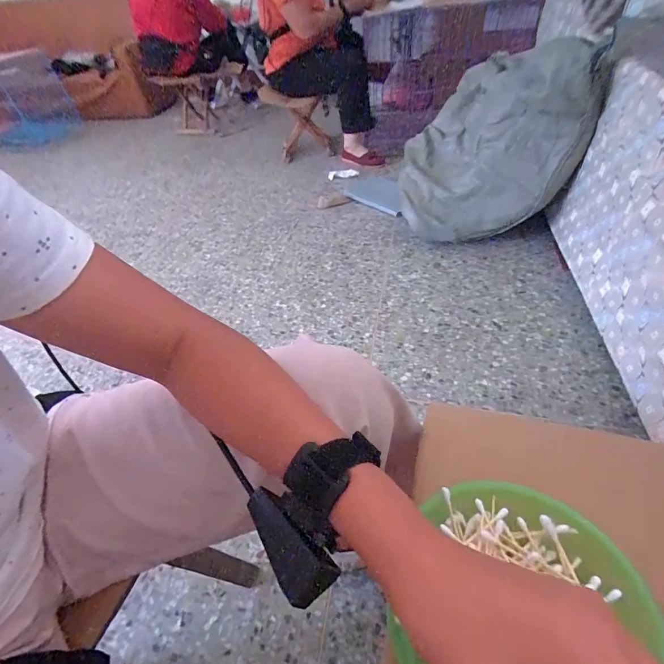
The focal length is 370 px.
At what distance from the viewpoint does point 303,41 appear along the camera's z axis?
1.47m

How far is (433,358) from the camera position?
1.02 m

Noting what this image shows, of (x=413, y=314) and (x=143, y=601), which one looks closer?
(x=143, y=601)

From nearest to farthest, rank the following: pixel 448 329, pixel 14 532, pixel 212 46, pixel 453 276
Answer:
pixel 14 532 < pixel 448 329 < pixel 453 276 < pixel 212 46

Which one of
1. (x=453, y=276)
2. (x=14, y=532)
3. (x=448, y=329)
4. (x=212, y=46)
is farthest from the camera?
(x=212, y=46)

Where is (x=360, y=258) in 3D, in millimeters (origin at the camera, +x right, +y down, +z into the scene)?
(101, -265, 1337)

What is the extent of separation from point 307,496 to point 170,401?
0.18 metres

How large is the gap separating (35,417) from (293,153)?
1.88 m

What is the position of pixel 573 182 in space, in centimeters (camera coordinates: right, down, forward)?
(72.1, -44.5, 110.5)

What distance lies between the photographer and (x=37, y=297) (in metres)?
0.21

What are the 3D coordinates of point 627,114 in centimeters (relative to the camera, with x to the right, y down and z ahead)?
(72.2, -53.2, 90.5)

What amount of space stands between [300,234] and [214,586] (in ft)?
3.89

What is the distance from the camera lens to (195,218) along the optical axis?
1.63m

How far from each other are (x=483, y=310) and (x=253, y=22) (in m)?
1.59

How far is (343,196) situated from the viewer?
1.70 meters

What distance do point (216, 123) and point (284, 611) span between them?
2.71 meters

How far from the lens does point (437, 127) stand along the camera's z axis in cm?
137.3

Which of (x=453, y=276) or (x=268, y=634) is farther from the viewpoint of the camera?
(x=453, y=276)

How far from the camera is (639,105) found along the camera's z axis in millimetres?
848

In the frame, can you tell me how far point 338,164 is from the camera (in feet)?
6.32

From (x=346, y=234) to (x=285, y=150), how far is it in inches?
29.86

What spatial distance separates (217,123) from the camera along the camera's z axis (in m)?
2.47

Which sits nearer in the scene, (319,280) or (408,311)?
(408,311)
